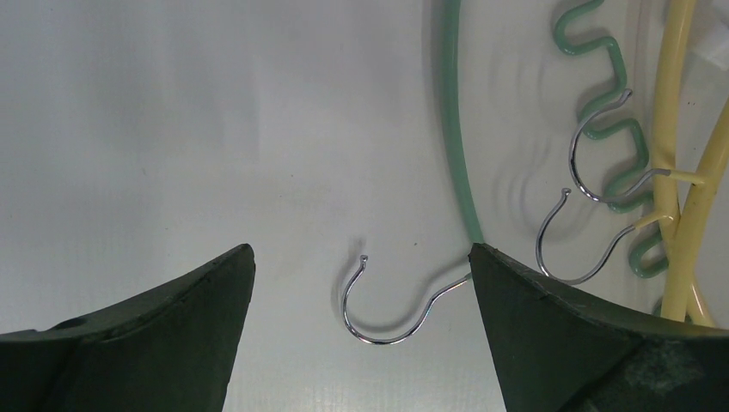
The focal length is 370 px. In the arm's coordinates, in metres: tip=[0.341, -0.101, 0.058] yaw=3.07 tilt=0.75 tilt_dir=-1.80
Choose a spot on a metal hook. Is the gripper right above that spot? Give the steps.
Metal hook: at (370, 339)
Where the gripper would land: (349, 227)
Gap right in the picture ≈ 0.012 m
Gap up in the picture ≈ -0.066 m
Picture right, in the arm's axes = (cos(yaw), sin(yaw)) = (cos(3.07), sin(3.07)) = (-0.997, 0.072)
Picture up, in the arm's axes = (-sin(yaw), cos(yaw)) = (-0.072, -0.997)
Move = gap right * picture right + gap up * picture up = 0.012 * (-0.997, 0.072) + (-0.066) * (-0.072, -0.997) = (-0.007, 0.067) m
Goal = tip + move = (0.341, -0.101) + (-0.007, 0.067) = (0.334, -0.034) m
Distance to move = sqrt((-0.007)^2 + 0.067^2) = 0.067 m
Lined up (within 0.02 m)? 0.067 >= 0.02, so no
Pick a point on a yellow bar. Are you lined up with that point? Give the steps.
Yellow bar: at (679, 257)
Where the gripper would land: (349, 227)
Gap right in the picture ≈ 0.185 m
Gap up in the picture ≈ -0.020 m
Picture right, in the arm's axes = (cos(yaw), sin(yaw)) = (cos(3.07), sin(3.07)) = (-0.997, 0.072)
Picture up, in the arm's axes = (-sin(yaw), cos(yaw)) = (-0.072, -0.997)
Move = gap right * picture right + gap up * picture up = 0.185 * (-0.997, 0.072) + (-0.020) * (-0.072, -0.997) = (-0.183, 0.033) m
Goal = tip + move = (0.341, -0.101) + (-0.183, 0.033) = (0.158, -0.068) m
Distance to move = sqrt((-0.183)^2 + 0.033^2) = 0.186 m
Lined up (within 0.02 m)? 0.186 >= 0.02, so no
